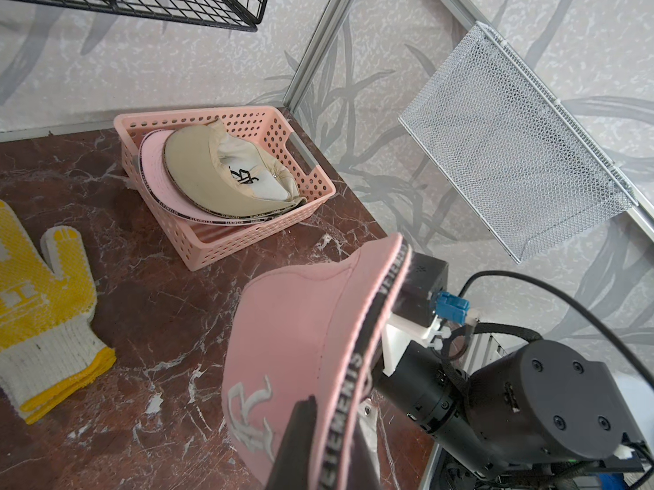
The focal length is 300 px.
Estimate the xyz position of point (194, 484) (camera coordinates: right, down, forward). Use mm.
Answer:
(-141, 239, 312)

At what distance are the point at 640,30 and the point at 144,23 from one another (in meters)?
0.729

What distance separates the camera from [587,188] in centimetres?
52.1

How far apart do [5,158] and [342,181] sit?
58.0 cm

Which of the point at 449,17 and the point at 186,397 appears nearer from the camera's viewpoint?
the point at 186,397

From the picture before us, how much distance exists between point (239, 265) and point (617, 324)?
2.415ft

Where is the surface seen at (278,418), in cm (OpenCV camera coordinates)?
(-1.9, 6.5, 11.8)

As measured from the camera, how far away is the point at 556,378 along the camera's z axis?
6.70 inches

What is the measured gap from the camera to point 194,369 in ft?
1.198

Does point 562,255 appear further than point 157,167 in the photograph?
Yes

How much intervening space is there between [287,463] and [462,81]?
0.662m

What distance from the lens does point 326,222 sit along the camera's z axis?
0.634 meters

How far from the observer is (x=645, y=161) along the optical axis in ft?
1.622

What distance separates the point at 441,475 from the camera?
464mm

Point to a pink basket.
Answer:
[222,250]

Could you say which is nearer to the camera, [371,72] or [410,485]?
[410,485]

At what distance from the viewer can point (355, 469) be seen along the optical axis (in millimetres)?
64

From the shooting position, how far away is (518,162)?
0.577 m
